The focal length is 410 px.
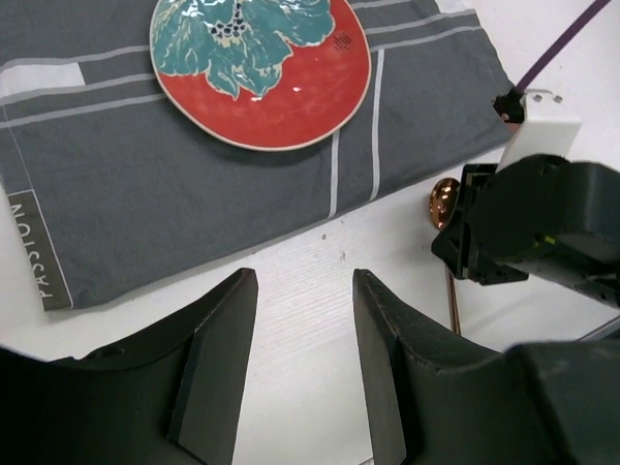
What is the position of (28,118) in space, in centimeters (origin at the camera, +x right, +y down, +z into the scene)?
(-24.3, -9.9, 35.1)

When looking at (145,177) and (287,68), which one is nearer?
(145,177)

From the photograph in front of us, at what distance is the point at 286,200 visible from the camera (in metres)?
0.391

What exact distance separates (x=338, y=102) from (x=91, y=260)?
272mm

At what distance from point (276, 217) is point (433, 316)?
0.618 ft

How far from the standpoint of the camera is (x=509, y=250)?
212 mm

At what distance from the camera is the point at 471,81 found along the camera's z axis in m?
0.471

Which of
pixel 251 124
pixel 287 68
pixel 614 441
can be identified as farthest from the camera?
pixel 287 68

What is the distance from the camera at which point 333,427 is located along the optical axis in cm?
36.6

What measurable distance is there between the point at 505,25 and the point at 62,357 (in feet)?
1.986

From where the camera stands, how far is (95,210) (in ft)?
1.154

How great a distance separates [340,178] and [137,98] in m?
0.206

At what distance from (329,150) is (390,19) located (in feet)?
0.594

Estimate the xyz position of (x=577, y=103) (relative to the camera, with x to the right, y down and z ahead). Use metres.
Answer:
(0.345, -0.166, 0.509)

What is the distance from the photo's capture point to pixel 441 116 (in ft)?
1.483

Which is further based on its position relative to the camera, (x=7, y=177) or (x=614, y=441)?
(x=7, y=177)

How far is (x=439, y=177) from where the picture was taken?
0.442 meters

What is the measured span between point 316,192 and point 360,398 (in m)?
0.200

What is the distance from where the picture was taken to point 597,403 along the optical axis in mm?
31

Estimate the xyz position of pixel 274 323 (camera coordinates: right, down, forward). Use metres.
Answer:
(-0.033, 0.084, 0.372)

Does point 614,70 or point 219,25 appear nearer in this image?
point 219,25

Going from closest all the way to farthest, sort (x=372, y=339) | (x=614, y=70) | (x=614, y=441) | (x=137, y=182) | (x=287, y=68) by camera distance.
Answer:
1. (x=614, y=441)
2. (x=372, y=339)
3. (x=137, y=182)
4. (x=287, y=68)
5. (x=614, y=70)

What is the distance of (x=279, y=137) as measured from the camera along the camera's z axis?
38.7 cm
